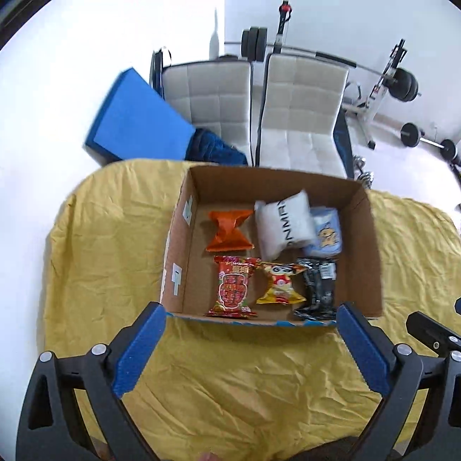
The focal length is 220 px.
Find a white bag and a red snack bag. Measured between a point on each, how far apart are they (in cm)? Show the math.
White bag: pixel (284, 223), depth ≈ 36.0 cm
Red snack bag: pixel (229, 239), depth ≈ 36.4 cm
Offset across the image ≈ 9.6 cm
Depth offset = 36.4 − 36.0 = 0.4 cm
Straight-line distance = √(offset across the image² + depth offset²) = √(9.6² + 0.4²) = 9.6 cm
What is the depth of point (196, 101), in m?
0.69
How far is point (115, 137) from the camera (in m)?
0.42
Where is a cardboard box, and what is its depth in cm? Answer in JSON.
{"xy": [210, 188], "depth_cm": 38.6}
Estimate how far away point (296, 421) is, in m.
0.27
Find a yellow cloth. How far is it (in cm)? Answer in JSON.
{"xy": [237, 393], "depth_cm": 28.6}
